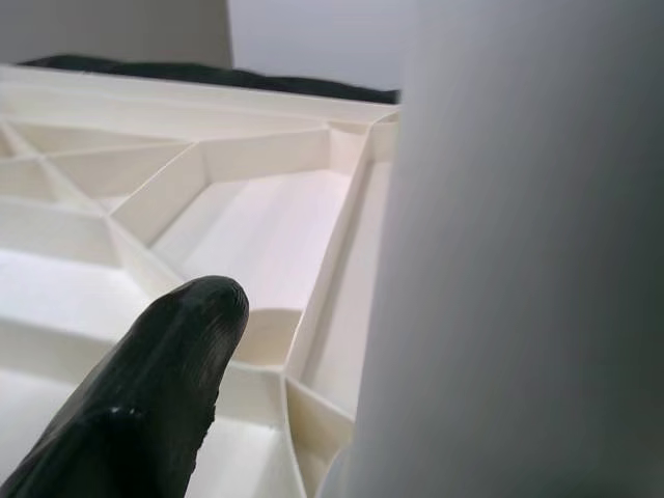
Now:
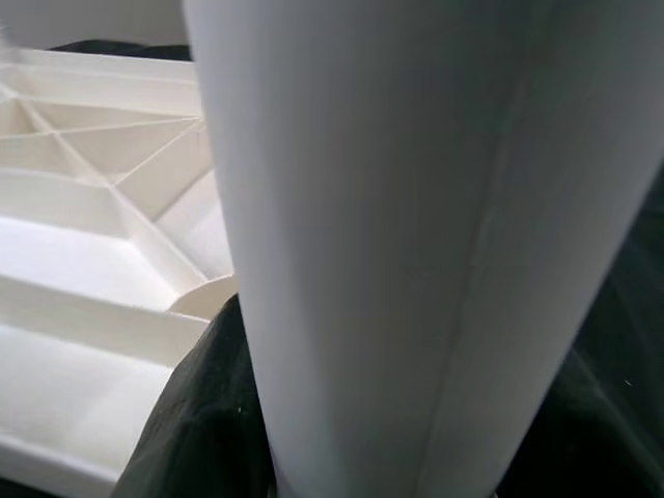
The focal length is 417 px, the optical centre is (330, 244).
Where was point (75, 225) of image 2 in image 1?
[65, 254]
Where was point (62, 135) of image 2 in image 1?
[48, 159]
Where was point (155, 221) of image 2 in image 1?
[150, 248]
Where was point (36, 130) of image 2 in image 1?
[17, 154]
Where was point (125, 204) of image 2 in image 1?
[118, 232]
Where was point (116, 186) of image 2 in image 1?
[111, 213]
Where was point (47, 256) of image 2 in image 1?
[39, 289]
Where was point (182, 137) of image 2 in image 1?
[173, 161]
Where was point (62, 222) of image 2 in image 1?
[52, 251]
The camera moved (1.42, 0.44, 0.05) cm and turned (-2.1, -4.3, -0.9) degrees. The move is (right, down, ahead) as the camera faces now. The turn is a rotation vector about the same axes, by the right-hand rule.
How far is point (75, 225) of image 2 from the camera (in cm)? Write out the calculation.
Match in image 1: (65, 254)
Lens distortion: small
Corrected for the turn = (65, 254) rotated by (2.1, 4.3, 0.9) degrees = (107, 235)
Disparity in x = 107 - 75 = 32 px
Pixels from centre = 107 - 330 = -223 px
Depth = (focal length · move right - pixels from centre · move ahead) / disparity = (417 · 1.42 - (-223) · 0.05) / 32 = (592.14 - (-11.15)) / 32 = 603.29 / 32 = 18.9 cm
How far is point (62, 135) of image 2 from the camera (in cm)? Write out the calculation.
Match in image 1: (48, 159)
Lens distortion: small
Corrected for the turn = (48, 159) rotated by (2.1, 4.3, 0.9) degrees = (91, 143)
Disparity in x = 91 - 62 = 29 px
Pixels from centre = 91 - 330 = -239 px
Depth = (focal length · move right - pixels from centre · move ahead) / disparity = (417 · 1.42 - (-239) · 0.05) / 29 = (592.14 - (-11.95)) / 29 = 604.09 / 29 = 20.8 cm
